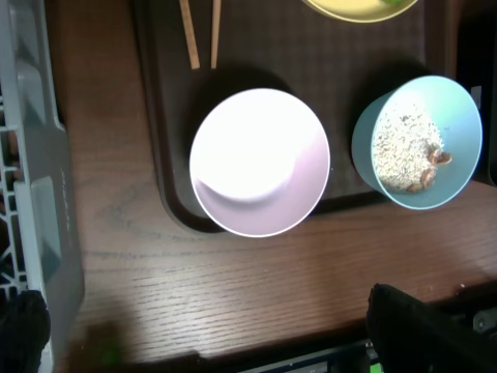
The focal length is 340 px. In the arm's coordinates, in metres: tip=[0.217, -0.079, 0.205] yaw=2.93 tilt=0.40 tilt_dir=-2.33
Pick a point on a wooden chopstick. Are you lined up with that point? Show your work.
Wooden chopstick: pixel (186, 19)
Going straight down, the gripper lands at: (148, 197)
Offset right in the picture ≈ 0.033 m
Offset up in the picture ≈ 0.154 m
Picture right, in the arm's axes = (cos(yaw), sin(yaw)) = (cos(2.93), sin(2.93)) = (-0.978, 0.210)
Picture up, in the arm's axes = (-sin(yaw), cos(yaw)) = (-0.210, -0.978)
Move = offset right × picture right + offset up × picture up = 0.033 × (-0.978, 0.210) + 0.154 × (-0.210, -0.978) = (-0.065, -0.144) m
New position = tip + move = (0.217, -0.079) + (-0.065, -0.144) = (0.152, -0.223) m
Length of the move = √((-0.065)² + (-0.144)²) = 0.158 m
Lined up (within 0.02 m)? 0.158 ≥ 0.02, so no
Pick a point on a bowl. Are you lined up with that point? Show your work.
Bowl: pixel (260, 159)
Going straight down, the gripper lands at: (148, 197)
Offset right in the picture ≈ 0.102 m
Offset up in the picture ≈ 0.035 m
Picture right, in the arm's axes = (cos(yaw), sin(yaw)) = (cos(2.93), sin(2.93)) = (-0.978, 0.210)
Picture up, in the arm's axes = (-sin(yaw), cos(yaw)) = (-0.210, -0.978)
Move = offset right × picture right + offset up × picture up = 0.102 × (-0.978, 0.210) + 0.035 × (-0.210, -0.978) = (-0.107, -0.013) m
New position = tip + move = (0.217, -0.079) + (-0.107, -0.013) = (0.110, -0.092) m
Length of the move = √((-0.107)² + (-0.013)²) = 0.108 m
Lined up (within 0.02 m)? 0.108 ≥ 0.02, so no
